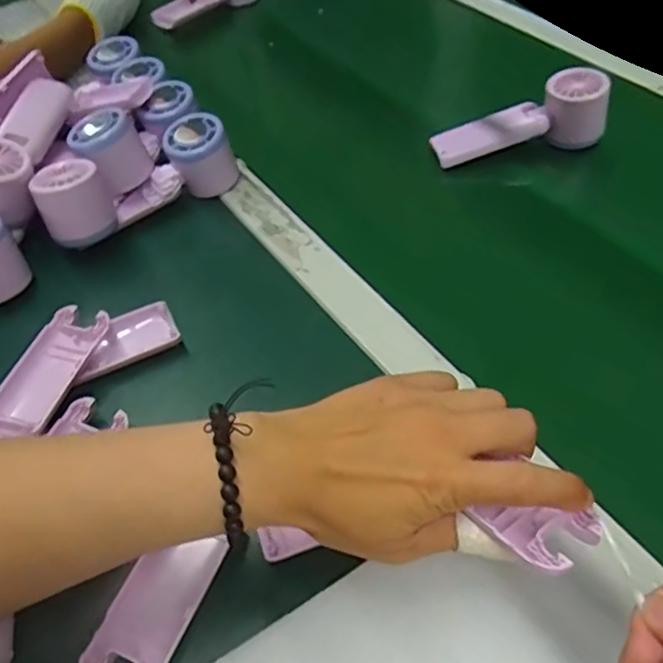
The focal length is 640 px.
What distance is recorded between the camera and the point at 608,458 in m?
0.70

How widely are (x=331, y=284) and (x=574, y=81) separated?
30.3 cm

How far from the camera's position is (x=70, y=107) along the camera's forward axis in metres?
0.61

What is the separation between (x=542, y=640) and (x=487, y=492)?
0.335ft

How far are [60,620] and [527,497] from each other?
0.27m

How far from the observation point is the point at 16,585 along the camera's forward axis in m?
0.28

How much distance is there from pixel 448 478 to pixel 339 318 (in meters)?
0.23

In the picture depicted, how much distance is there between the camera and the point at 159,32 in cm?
82.9

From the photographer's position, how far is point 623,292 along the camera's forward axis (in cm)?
69.0

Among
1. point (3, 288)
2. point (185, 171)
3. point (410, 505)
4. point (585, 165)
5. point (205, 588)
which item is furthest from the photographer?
point (585, 165)

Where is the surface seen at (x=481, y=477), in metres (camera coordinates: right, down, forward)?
(0.065, 0.064, 0.280)

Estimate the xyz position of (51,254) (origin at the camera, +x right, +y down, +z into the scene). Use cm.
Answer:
(-24.5, -6.7, 56.1)

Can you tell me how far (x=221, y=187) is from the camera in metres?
0.59

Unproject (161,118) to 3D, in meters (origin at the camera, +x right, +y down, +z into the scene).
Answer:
(-0.161, -0.202, 0.609)

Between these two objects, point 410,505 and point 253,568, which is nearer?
point 410,505

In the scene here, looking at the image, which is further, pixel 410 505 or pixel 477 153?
pixel 477 153

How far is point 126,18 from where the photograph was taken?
81.8cm

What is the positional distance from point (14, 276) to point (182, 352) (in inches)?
6.02

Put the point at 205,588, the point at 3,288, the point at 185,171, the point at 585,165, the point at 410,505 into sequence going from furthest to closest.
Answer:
the point at 585,165 > the point at 185,171 > the point at 3,288 > the point at 205,588 > the point at 410,505

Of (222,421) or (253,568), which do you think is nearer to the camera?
(222,421)

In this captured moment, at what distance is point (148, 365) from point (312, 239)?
175 mm

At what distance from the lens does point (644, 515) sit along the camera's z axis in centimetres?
67.9

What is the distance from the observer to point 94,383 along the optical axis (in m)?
0.45
